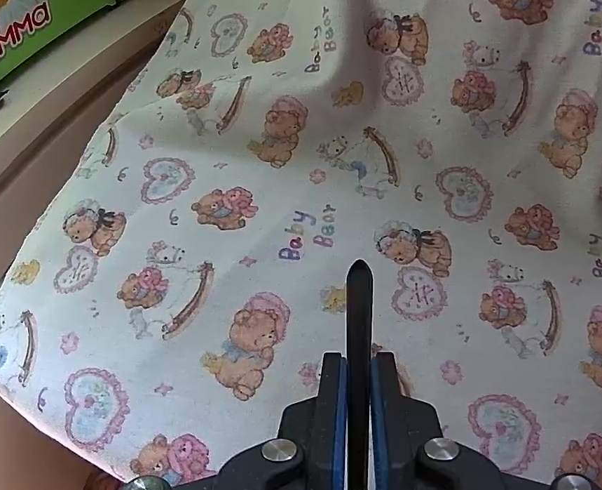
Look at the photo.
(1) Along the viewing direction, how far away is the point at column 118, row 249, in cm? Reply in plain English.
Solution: Measured from the camera, the point at column 118, row 249 is 20.4 centimeters away.
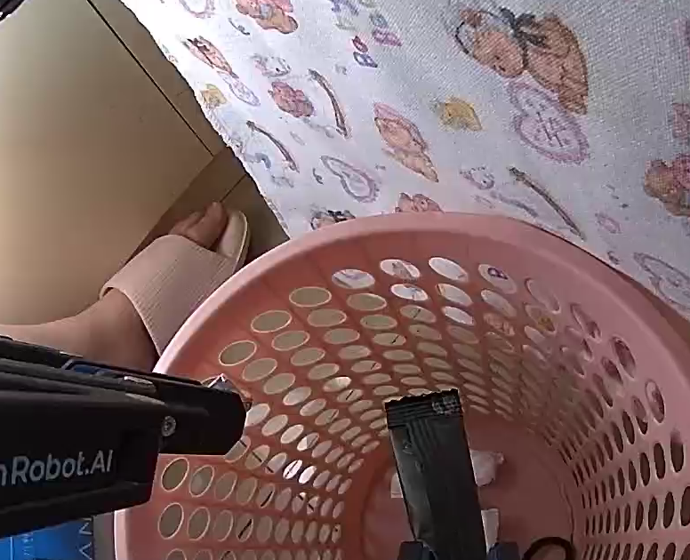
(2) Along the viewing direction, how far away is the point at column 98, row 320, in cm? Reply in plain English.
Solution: Measured from the camera, the point at column 98, row 320 is 42.1 centimeters away.
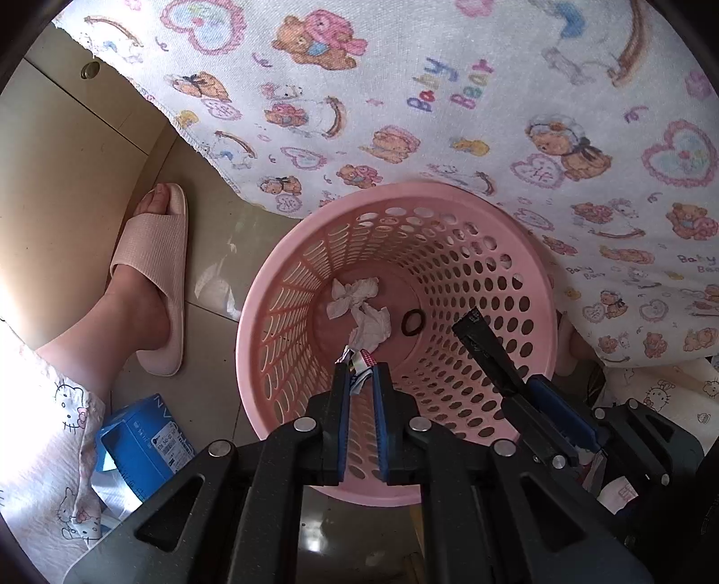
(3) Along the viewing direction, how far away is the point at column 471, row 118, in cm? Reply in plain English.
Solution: Measured from the camera, the point at column 471, row 118 is 8.3 centimeters away.
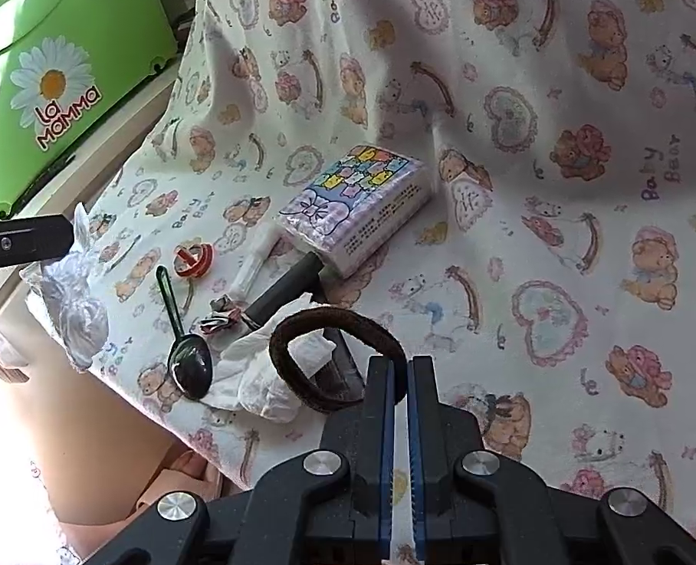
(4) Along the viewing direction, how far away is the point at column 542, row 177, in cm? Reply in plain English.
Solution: Measured from the camera, the point at column 542, row 177 is 22.9 centimeters away.
